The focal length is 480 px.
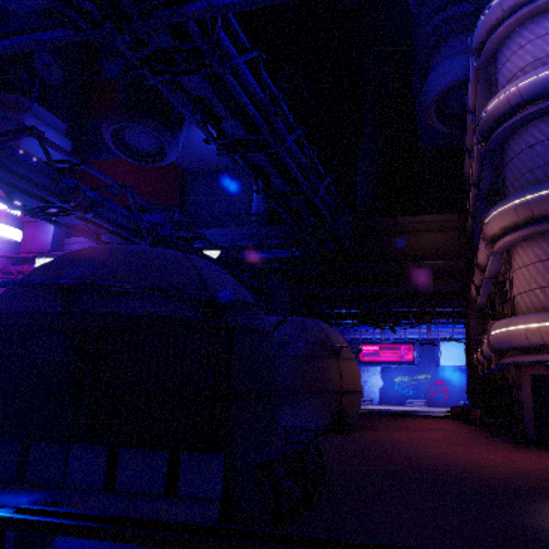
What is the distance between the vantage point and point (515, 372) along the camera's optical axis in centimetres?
1778

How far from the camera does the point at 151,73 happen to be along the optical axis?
14471 millimetres

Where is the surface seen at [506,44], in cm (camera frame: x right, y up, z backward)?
(1029, 1019, -1988)

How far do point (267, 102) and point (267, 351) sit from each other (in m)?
9.47

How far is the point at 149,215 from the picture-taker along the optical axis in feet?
168

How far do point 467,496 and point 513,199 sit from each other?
12.3 meters

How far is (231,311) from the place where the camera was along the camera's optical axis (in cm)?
1124

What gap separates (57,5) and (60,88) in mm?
57500

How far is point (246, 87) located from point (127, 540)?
51.7 ft

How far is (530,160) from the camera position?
58.3ft

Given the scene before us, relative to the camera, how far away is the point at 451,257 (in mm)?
34164

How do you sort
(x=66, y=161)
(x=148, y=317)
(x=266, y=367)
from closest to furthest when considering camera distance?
(x=148, y=317), (x=266, y=367), (x=66, y=161)

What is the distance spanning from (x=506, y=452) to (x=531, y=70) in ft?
48.5

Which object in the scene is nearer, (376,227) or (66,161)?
(66,161)

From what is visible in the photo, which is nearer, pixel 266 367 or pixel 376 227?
pixel 266 367

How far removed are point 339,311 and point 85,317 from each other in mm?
32270

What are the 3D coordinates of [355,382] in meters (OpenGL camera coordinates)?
(3.86, -4.99, -21.90)

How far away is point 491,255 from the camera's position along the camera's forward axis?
65.0ft

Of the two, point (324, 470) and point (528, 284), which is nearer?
point (324, 470)

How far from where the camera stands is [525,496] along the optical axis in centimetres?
868

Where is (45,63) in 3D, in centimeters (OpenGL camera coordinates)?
(-2294, 2155, -5104)

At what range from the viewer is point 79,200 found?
1989 centimetres

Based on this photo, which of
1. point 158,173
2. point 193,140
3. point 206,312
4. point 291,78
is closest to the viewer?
point 206,312
